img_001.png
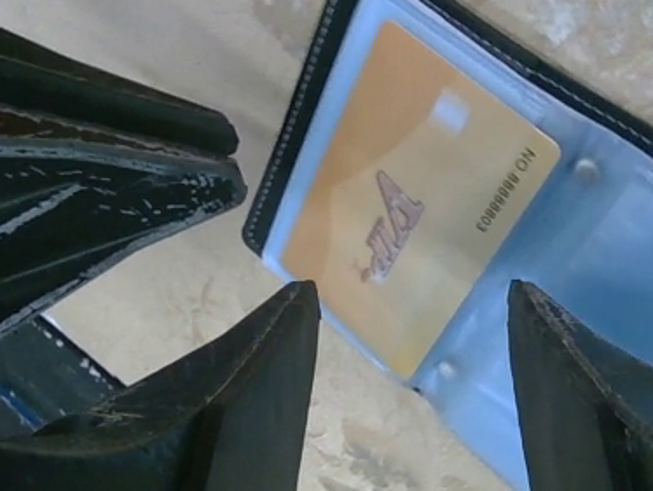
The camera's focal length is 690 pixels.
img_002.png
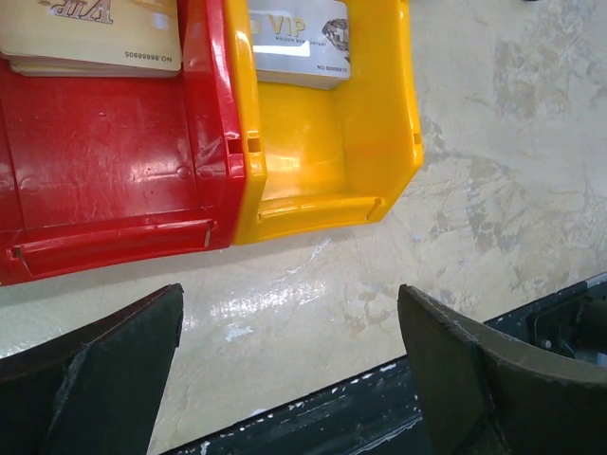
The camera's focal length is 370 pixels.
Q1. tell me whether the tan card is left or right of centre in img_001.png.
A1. right

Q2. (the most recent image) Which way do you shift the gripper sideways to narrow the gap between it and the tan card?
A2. left

